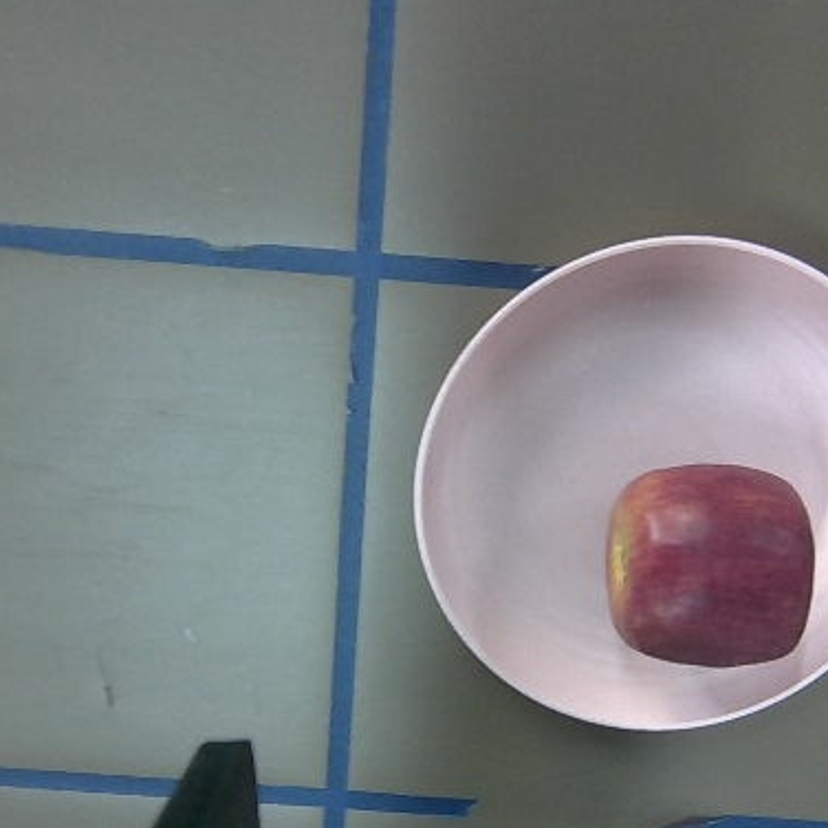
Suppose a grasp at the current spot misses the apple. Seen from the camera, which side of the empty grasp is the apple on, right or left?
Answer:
Right
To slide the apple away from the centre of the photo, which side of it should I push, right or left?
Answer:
Left
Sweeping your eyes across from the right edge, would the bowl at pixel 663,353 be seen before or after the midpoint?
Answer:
Before
